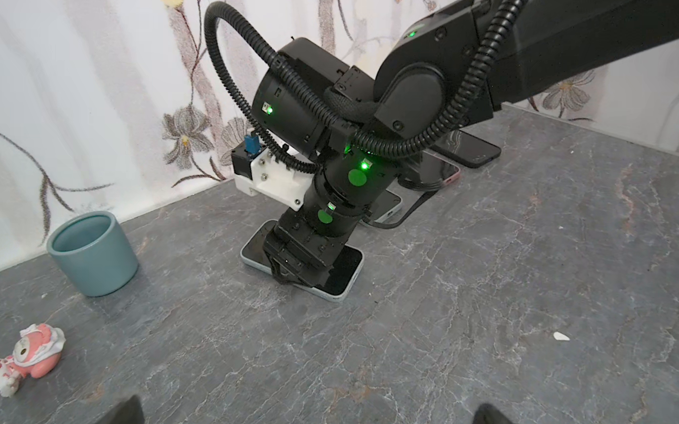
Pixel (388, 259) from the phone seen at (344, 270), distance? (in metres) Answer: approximately 0.058 metres
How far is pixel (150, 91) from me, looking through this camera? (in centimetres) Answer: approximately 49.2 centimetres
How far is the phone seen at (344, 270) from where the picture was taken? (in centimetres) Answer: approximately 39.9 centimetres
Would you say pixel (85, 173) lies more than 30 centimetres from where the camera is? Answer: yes
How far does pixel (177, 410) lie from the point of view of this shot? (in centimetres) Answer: approximately 27.9 centimetres
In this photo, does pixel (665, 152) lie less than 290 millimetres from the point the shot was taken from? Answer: no
